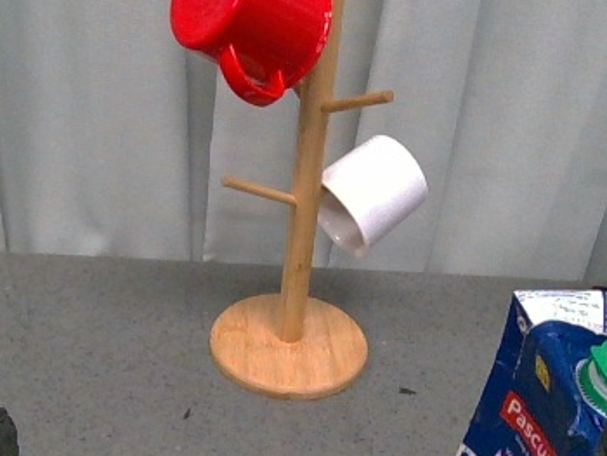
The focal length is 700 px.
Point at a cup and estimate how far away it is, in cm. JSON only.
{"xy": [373, 186], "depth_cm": 49.5}
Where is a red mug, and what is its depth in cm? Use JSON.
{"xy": [255, 13], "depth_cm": 37.1}
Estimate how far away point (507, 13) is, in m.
0.564
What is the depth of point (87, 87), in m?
0.599
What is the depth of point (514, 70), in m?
0.589
